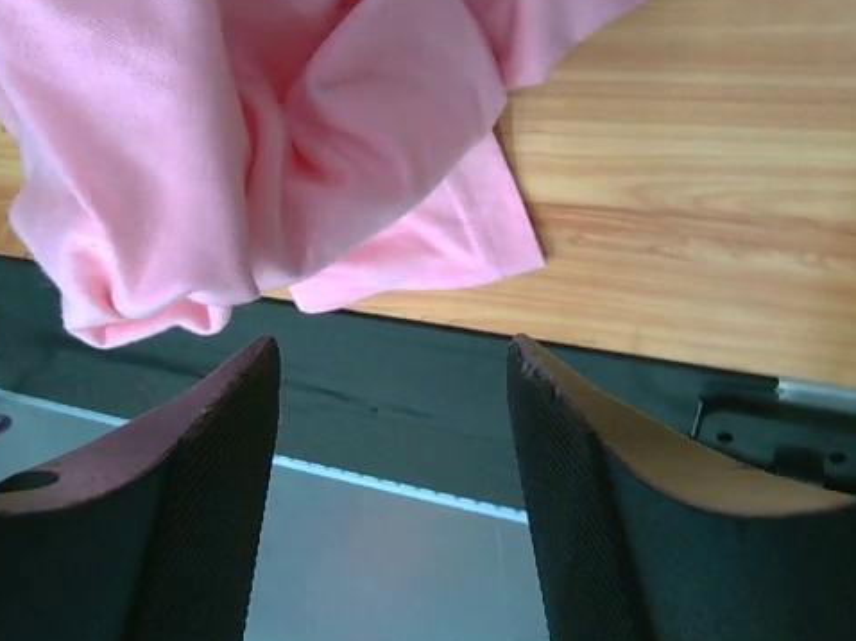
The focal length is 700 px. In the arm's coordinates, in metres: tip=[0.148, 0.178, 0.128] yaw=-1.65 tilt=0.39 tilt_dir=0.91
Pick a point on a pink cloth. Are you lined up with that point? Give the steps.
Pink cloth: at (249, 45)
Spot straight below the gripper: (509, 118)
Error right in the image ≈ -0.055 m
Error up in the image ≈ 0.044 m
Image right, in the arm's axes = (cos(yaw), sin(yaw)) = (cos(-1.65), sin(-1.65)) = (-0.079, -0.997)
Image up, in the arm's axes = (-sin(yaw), cos(yaw)) = (0.997, -0.079)
Move = error right · image right + error up · image up = -0.055 · (-0.079, -0.997) + 0.044 · (0.997, -0.079) = (0.048, 0.051) m
Goal = tip + move = (0.148, 0.178) + (0.048, 0.051) = (0.196, 0.229) m
Length of the move = √(0.048² + 0.051²) = 0.070 m
Lined up (within 0.02 m)? 0.070 ≥ 0.02, so no
